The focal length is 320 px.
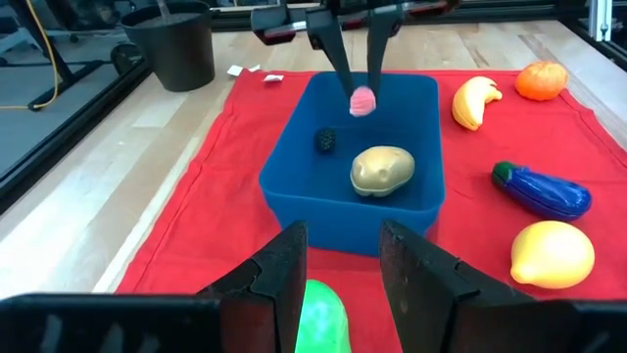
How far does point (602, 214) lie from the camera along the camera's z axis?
0.840ft

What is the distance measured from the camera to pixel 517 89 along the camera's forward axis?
394 millimetres

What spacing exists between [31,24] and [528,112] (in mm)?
3044

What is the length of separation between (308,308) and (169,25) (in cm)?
38.9

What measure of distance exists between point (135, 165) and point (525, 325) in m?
0.387

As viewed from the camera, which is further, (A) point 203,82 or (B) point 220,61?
(B) point 220,61

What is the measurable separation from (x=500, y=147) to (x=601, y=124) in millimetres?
128

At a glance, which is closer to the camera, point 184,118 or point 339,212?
point 339,212

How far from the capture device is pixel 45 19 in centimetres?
312.4

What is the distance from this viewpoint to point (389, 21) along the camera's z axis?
0.907ft

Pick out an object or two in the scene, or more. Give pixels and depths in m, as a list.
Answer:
- dark berry [326, 140]: 0.333 m

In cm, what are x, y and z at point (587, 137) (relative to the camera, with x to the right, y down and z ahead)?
(28.3, -4.4, 32.8)

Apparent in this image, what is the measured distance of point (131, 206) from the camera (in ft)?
0.994

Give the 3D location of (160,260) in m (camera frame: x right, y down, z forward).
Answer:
(-0.126, 0.064, 0.253)

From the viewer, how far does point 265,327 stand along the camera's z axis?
0.175 feet

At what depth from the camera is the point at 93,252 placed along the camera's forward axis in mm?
265

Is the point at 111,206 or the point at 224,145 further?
the point at 224,145

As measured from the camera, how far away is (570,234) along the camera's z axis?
0.204 meters
